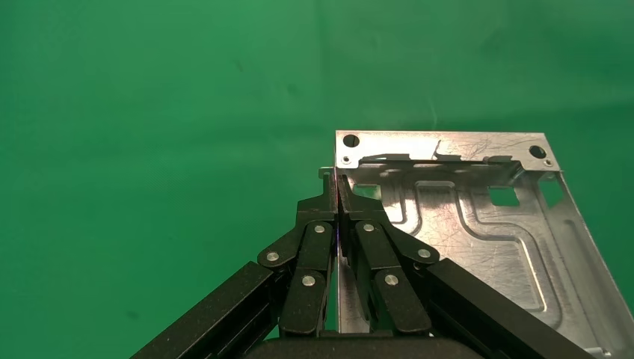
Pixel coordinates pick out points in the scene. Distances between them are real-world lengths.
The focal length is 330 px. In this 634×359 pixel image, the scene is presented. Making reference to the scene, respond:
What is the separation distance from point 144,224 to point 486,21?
12.36 inches

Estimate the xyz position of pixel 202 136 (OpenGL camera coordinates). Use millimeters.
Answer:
(-90, 36, -250)

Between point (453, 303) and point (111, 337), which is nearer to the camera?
point (453, 303)

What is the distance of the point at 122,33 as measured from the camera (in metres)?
0.27

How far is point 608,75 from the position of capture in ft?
0.85

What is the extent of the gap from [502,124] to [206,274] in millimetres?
248

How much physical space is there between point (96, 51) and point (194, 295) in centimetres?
21.3

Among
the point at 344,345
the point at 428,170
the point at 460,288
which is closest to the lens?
the point at 344,345

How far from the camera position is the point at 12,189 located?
24.5 cm

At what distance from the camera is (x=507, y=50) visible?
0.26 m

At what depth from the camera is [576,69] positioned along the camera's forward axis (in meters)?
0.26

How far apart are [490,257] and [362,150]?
3.14 inches

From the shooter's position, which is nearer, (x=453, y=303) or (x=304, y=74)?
(x=453, y=303)

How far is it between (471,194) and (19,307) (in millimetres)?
306

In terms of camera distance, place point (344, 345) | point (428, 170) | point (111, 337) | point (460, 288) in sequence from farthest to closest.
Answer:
point (111, 337), point (428, 170), point (460, 288), point (344, 345)

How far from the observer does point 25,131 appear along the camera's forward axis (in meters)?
0.25

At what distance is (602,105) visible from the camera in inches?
9.97

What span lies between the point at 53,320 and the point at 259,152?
0.18m

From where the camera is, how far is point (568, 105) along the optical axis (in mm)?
253

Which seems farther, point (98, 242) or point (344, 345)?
point (98, 242)

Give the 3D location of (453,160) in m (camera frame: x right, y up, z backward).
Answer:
(0.067, 0.011, -0.162)

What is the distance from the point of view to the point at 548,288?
14.7 cm

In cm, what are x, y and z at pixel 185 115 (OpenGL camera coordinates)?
(-10.5, 5.3, -25.4)
